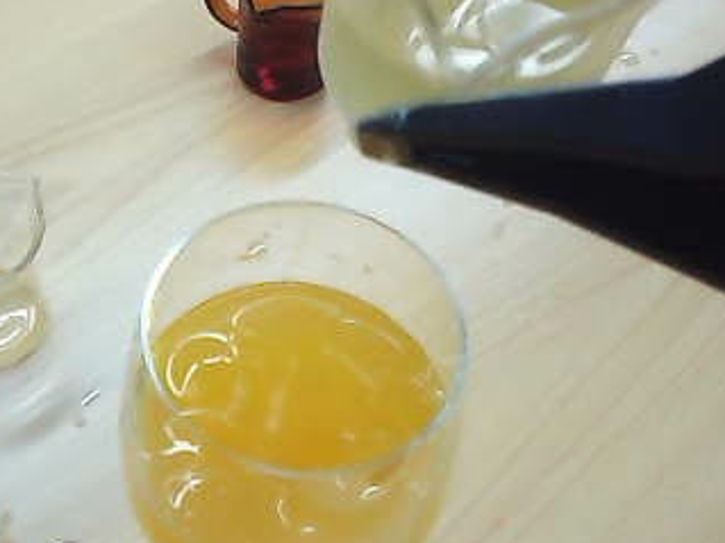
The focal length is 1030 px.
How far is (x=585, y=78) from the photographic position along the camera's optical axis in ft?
0.626

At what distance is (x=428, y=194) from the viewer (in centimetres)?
49.4

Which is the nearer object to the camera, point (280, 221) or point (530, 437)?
point (530, 437)

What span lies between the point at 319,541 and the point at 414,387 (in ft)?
0.137

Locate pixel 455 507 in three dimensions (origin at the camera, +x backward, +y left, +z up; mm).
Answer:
(-403, -35, -91)

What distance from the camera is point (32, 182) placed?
1.509 feet

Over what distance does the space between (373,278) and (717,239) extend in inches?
10.81

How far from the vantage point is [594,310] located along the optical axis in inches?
18.40

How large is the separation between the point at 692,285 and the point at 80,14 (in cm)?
33.3

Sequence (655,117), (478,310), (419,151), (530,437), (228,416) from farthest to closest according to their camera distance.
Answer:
(478,310), (530,437), (228,416), (419,151), (655,117)

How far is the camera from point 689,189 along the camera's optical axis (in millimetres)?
185

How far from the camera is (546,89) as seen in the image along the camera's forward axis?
0.608 feet

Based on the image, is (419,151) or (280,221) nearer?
(419,151)

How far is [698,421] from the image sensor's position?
1.447ft

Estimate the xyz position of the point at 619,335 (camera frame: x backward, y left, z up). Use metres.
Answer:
(-0.462, -0.110, -0.027)

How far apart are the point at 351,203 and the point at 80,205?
126 mm

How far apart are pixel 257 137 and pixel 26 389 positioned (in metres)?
0.171

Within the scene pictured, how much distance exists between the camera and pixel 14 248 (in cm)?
44.3

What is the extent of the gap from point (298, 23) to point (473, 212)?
0.120m

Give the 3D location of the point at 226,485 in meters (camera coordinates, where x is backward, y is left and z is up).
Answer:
(-0.206, 0.027, -0.043)

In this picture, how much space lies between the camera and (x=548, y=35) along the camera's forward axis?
178 mm

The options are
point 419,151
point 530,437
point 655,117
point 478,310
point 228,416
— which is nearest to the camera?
point 655,117
